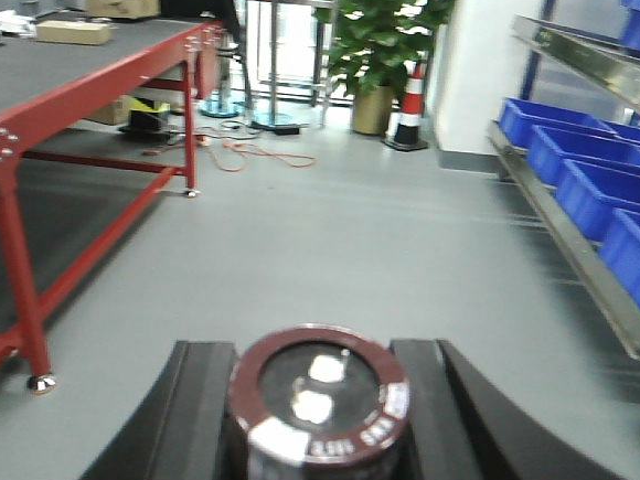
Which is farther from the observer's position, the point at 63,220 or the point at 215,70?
the point at 215,70

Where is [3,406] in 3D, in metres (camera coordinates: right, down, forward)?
(-0.835, 0.441, 1.456)

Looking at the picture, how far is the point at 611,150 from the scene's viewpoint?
234.4 cm

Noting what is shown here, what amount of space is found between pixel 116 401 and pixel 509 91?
2.387 m

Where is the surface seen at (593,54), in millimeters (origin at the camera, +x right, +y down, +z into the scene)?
(911, -620, 1851)

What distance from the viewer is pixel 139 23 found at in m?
2.398

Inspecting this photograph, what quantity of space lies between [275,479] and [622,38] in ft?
9.703

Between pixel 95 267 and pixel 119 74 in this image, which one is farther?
pixel 95 267

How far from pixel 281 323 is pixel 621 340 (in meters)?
0.983

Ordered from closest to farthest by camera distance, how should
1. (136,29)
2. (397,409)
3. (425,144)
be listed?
(397,409) < (136,29) < (425,144)

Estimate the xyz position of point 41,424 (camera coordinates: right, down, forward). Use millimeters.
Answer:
(-714, 473, 1415)

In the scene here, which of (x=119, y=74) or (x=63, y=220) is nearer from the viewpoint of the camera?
(x=119, y=74)

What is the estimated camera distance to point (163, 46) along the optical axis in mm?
2057

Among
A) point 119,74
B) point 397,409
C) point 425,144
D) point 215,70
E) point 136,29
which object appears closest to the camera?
point 397,409

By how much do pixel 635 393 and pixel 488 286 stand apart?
0.601m

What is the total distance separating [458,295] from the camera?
6.725 ft

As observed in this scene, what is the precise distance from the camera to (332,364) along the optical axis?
0.099m

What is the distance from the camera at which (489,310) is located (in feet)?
6.504

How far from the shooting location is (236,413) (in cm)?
9.0

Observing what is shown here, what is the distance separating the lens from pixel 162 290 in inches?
76.56

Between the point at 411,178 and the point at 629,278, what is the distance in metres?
1.552

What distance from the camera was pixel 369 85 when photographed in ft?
10.721

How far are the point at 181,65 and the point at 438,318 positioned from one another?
151.9 centimetres
